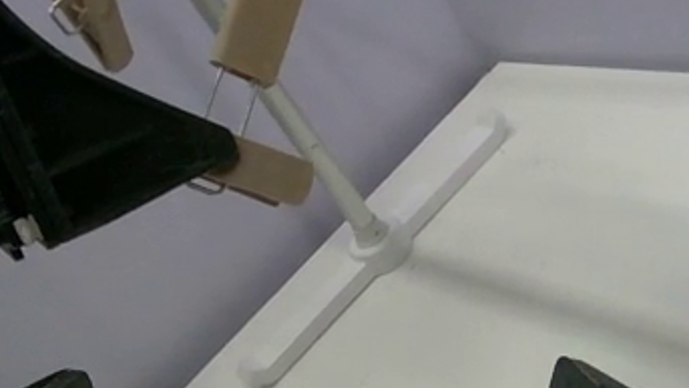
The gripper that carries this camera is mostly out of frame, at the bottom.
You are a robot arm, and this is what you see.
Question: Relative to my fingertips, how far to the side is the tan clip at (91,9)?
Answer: Left by 13.3 cm

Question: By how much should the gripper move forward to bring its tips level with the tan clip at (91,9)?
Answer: 31.1 cm

